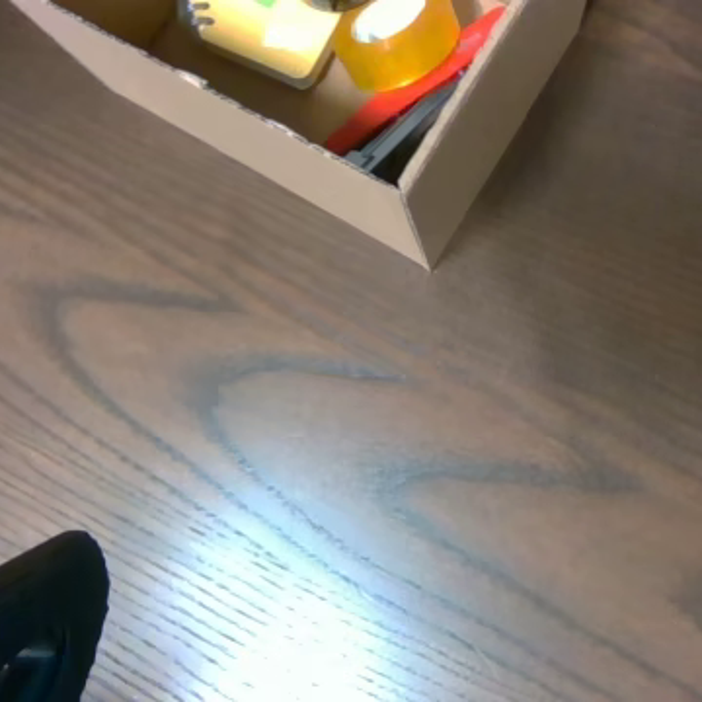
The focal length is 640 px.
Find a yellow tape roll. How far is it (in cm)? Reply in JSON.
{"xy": [398, 32], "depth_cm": 25.7}
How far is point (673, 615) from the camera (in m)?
0.26
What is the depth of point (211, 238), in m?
0.30
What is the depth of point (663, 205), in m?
0.28
